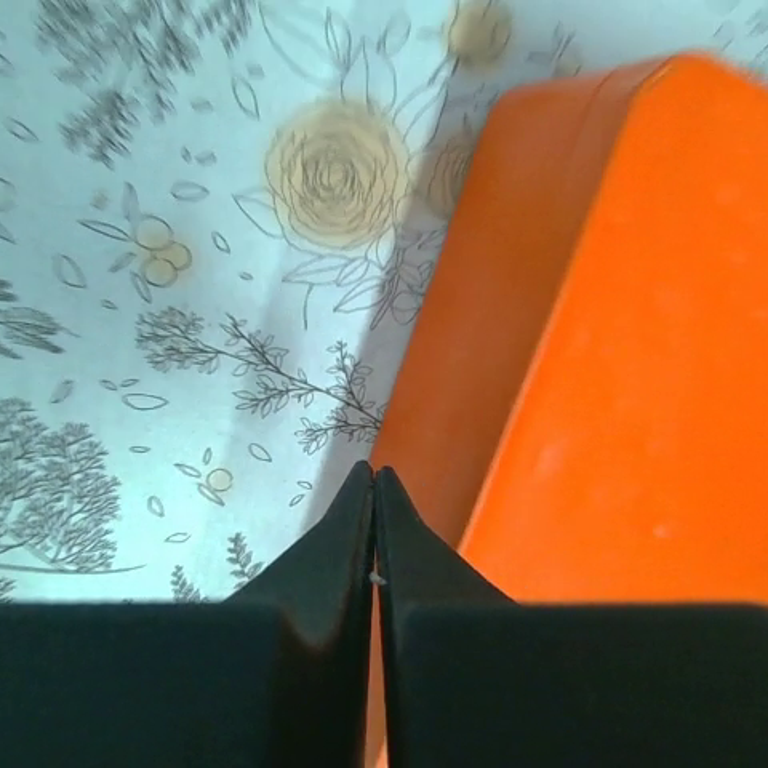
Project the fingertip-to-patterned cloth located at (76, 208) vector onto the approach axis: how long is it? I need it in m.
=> About 0.061 metres.
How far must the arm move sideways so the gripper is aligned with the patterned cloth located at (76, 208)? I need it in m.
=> I'd say 0.075 metres to the left.
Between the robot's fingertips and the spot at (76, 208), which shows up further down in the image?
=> The robot's fingertips are further down in the image.
